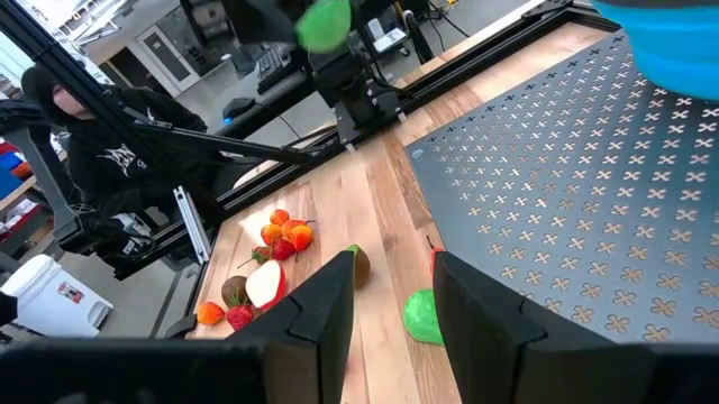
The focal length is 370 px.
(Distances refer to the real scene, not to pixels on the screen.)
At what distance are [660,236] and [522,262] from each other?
2.09 inches

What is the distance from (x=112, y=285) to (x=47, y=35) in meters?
3.280

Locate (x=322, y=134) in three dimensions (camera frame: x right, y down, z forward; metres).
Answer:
(-0.081, -0.151, 0.781)

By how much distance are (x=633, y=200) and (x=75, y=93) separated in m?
0.720

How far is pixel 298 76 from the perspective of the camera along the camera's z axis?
103.5 centimetres

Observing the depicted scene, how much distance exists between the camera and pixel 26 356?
0.035 meters

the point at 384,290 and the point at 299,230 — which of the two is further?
the point at 299,230

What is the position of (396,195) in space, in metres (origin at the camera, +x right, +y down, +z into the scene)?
(0.048, -0.012, 0.503)

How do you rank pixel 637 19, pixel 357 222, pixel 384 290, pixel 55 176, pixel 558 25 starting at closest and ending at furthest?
pixel 637 19
pixel 384 290
pixel 357 222
pixel 558 25
pixel 55 176

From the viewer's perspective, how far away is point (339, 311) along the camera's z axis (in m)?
0.077

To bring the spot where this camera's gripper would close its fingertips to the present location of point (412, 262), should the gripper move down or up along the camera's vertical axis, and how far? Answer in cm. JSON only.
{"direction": "down", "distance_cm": 4.4}

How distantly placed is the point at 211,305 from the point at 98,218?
0.408 metres

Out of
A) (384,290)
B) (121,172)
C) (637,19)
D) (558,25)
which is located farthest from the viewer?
(121,172)

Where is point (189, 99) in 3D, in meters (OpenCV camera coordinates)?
(-2.228, -1.369, 4.717)

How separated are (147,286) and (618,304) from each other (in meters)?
3.207

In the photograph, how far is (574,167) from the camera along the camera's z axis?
0.194 metres

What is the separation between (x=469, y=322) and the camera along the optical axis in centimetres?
7.8

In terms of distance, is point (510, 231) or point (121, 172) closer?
point (510, 231)

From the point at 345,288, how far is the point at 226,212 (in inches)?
27.95

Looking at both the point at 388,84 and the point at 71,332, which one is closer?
the point at 388,84

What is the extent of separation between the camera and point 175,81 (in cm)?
484.4

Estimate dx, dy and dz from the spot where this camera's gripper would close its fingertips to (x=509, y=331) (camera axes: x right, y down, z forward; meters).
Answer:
(0.015, 0.003, -0.047)

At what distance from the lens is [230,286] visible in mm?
489

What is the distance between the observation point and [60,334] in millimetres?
2503

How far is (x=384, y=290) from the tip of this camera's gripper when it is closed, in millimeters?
292

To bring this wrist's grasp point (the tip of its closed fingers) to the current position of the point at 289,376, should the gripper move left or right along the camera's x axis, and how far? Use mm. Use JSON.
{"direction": "left", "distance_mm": 19}

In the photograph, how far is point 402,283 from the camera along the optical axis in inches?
15.19
